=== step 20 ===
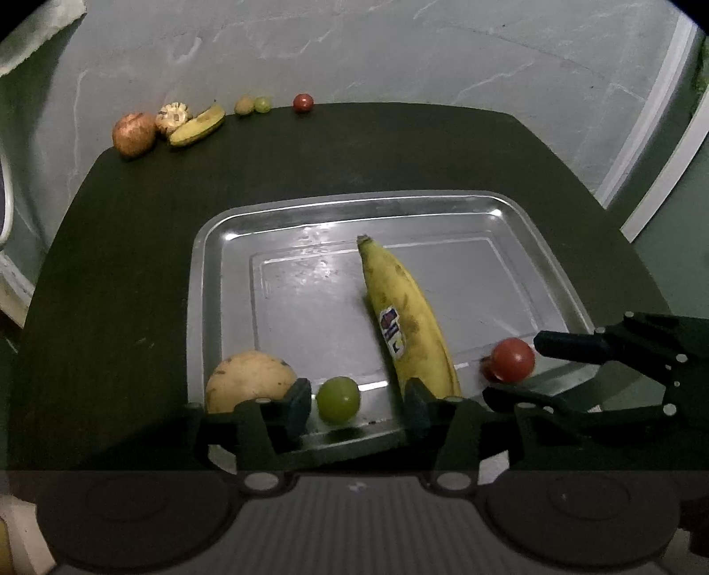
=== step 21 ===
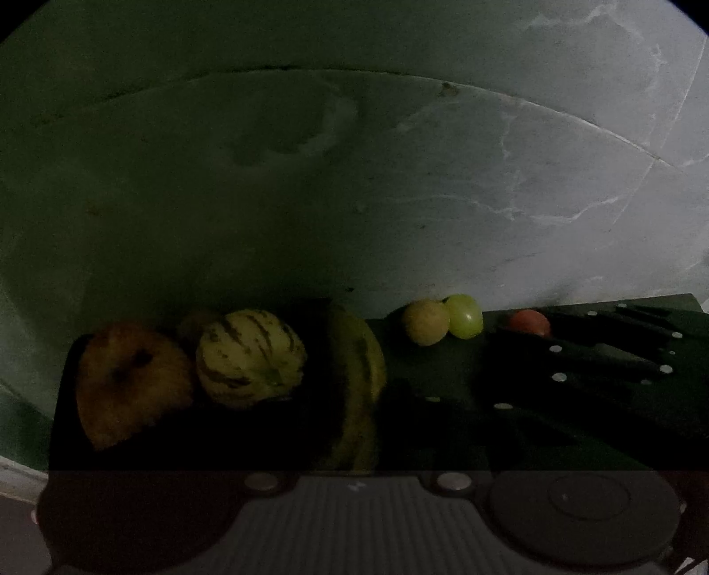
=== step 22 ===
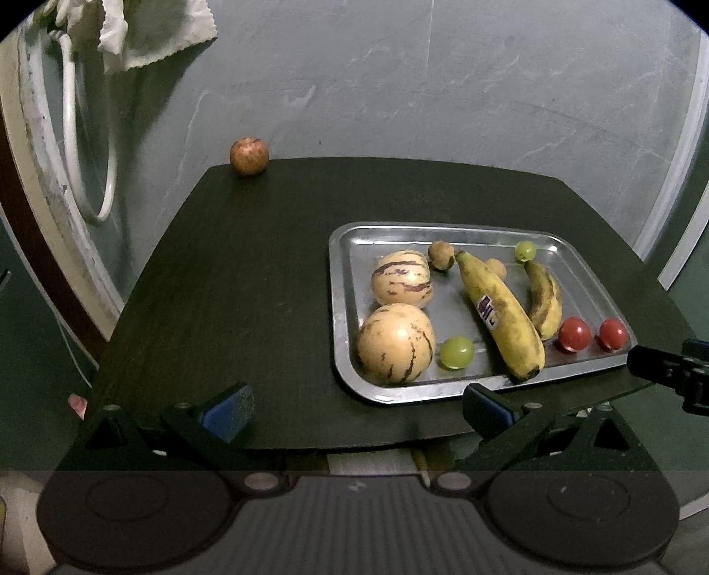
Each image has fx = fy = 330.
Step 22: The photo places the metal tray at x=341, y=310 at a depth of 10.2 inches.
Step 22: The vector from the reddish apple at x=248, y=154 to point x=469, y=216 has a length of 12.8 inches.
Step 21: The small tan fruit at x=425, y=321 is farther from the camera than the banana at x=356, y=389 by 1.7 inches.
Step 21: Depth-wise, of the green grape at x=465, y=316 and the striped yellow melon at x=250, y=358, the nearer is the striped yellow melon.
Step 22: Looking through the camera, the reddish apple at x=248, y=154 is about 16.9 inches away.
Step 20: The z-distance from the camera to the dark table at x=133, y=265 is 9.4 inches.
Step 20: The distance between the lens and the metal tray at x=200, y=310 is 8.1 inches.
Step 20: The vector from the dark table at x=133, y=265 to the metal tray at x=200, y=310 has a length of 4.1 inches.
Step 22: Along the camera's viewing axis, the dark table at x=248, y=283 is 11.7 inches out.
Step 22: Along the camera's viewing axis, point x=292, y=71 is 16.3 inches out.
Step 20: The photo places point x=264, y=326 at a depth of 8.7 inches.
